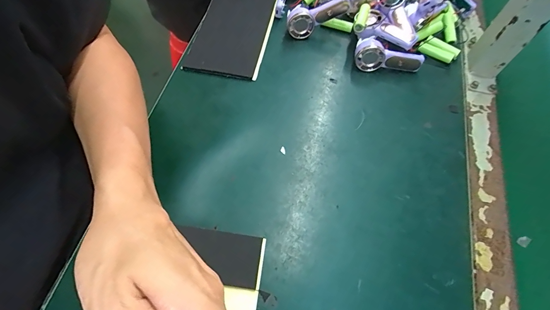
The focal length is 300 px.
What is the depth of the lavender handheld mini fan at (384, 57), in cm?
42.1
